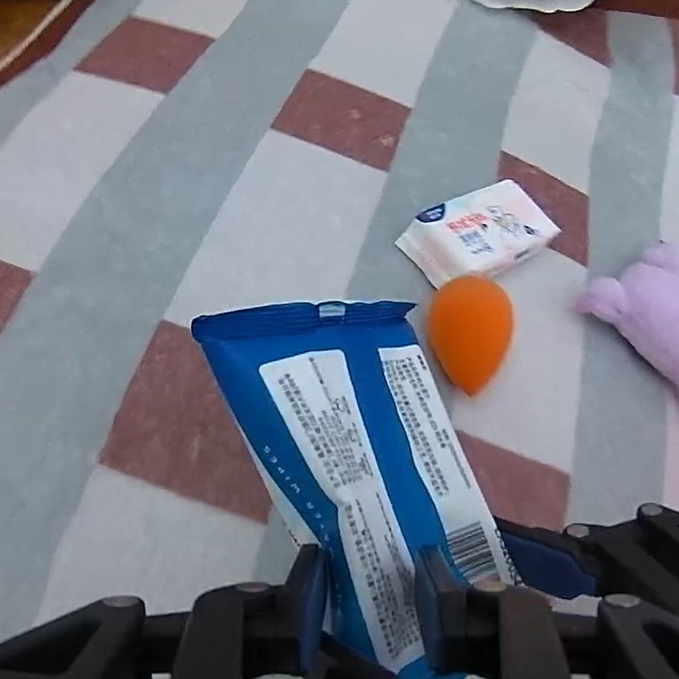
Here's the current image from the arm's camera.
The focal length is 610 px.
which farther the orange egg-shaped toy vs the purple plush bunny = purple plush bunny
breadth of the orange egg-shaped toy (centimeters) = 3.7
